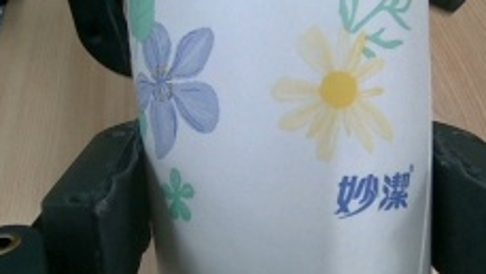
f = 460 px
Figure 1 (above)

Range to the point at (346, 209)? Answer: It's roughly 2.8 inches from the lens.
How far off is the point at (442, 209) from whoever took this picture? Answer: The point at (442, 209) sits about 3.2 inches away.
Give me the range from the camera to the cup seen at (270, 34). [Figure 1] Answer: Approximately 2.6 inches.
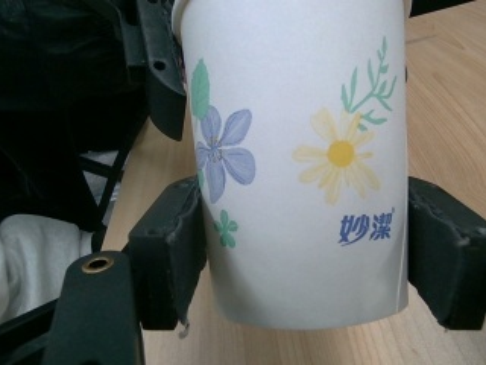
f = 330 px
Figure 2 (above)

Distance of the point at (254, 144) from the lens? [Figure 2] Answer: Estimated at 2.7 inches.
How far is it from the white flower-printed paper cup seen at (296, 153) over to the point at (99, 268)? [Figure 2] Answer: That's roughly 1.8 inches.
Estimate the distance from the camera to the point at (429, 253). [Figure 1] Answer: It's about 3.2 inches away.
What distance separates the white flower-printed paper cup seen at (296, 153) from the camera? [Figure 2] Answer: It's 2.6 inches away.
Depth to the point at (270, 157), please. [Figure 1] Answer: The point at (270, 157) sits about 2.8 inches away.
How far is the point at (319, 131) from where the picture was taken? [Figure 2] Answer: Approximately 2.6 inches.
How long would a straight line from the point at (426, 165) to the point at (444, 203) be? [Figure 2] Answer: 8.1 inches
